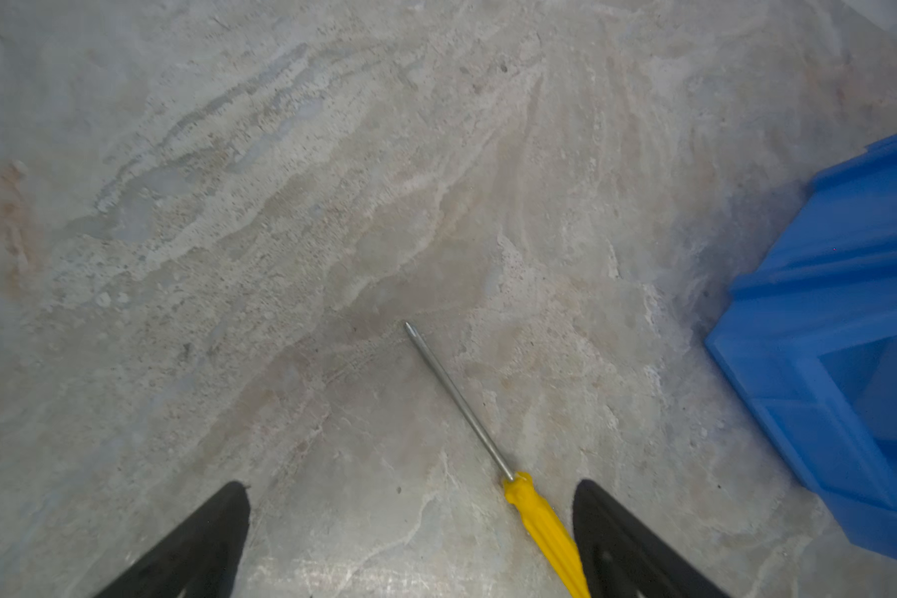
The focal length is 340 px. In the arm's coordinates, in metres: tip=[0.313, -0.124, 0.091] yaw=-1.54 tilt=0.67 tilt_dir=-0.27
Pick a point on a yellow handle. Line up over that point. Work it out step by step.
Yellow handle: pixel (543, 524)
Where the gripper would land: (372, 437)
Error right in the image ≈ 0.089 m
Error up in the image ≈ -0.042 m
Image right, in the arm's axes = (cos(yaw), sin(yaw)) = (cos(-1.54), sin(-1.54)) = (0.031, -1.000)
Image up, in the arm's axes = (-sin(yaw), cos(yaw)) = (1.000, 0.031)
Move = error right × image right + error up × image up = 0.089 × (0.031, -1.000) + (-0.042) × (1.000, 0.031) = (-0.039, -0.090) m
New position = tip + move = (0.313, -0.124) + (-0.039, -0.090) = (0.274, -0.214) m
Length of the move = √((-0.039)² + (-0.090)²) = 0.098 m
Already lined up (within 0.02 m)? 0.098 ≥ 0.02, so no
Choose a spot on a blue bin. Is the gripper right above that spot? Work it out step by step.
Blue bin: pixel (802, 341)
Where the gripper would land: (372, 437)
Error right in the image ≈ 0.210 m
Error up in the image ≈ 0.046 m
Image right, in the arm's axes = (cos(yaw), sin(yaw)) = (cos(-1.54), sin(-1.54)) = (0.031, -1.000)
Image up, in the arm's axes = (-sin(yaw), cos(yaw)) = (1.000, 0.031)
Move = error right × image right + error up × image up = 0.210 × (0.031, -1.000) + 0.046 × (1.000, 0.031) = (0.053, -0.209) m
New position = tip + move = (0.313, -0.124) + (0.053, -0.209) = (0.366, -0.333) m
Length of the move = √(0.053² + (-0.209)²) = 0.216 m
Lined up (within 0.02 m)? 0.216 ≥ 0.02, so no
